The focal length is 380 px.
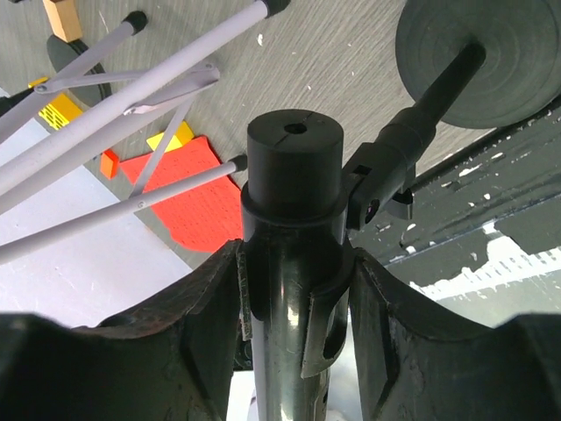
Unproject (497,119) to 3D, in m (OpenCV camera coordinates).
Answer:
(0.151, -0.063, 0.253)

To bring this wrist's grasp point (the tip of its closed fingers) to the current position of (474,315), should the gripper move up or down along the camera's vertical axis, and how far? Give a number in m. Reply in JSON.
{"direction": "down", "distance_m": 0.100}

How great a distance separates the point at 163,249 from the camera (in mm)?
920

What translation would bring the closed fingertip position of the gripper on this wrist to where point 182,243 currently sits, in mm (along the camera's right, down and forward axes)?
(-200, 48, 619)

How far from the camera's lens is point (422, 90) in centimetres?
27.1

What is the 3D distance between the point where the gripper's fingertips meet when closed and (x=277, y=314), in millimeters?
29

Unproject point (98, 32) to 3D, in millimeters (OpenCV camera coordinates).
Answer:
(-230, -226, 493)

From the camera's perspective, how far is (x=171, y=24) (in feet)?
1.335

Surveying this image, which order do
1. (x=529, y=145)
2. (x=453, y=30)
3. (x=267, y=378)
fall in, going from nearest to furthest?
1. (x=267, y=378)
2. (x=453, y=30)
3. (x=529, y=145)

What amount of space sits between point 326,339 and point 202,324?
0.064 metres

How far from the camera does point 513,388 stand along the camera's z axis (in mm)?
37

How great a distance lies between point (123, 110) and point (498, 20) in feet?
0.800

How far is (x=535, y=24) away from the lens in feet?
0.680

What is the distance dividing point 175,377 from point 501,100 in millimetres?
263

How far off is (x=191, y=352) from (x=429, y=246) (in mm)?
356

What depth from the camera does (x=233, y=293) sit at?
11.6 cm

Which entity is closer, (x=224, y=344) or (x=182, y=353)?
(x=182, y=353)

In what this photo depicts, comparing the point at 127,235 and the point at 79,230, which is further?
the point at 127,235

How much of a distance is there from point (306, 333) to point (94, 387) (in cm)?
9.1

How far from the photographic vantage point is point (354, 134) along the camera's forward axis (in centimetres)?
35.5

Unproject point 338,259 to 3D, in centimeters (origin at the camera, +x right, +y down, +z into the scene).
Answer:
(1.9, 1.6, 12.3)

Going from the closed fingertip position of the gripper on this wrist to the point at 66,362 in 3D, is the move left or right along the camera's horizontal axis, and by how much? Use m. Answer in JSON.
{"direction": "left", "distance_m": 0.029}

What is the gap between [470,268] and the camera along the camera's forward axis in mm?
370

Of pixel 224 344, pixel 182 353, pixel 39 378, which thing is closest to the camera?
pixel 39 378

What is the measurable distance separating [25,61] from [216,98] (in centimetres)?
44.6

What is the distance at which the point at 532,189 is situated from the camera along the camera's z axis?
28.4cm

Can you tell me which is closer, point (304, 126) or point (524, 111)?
point (304, 126)
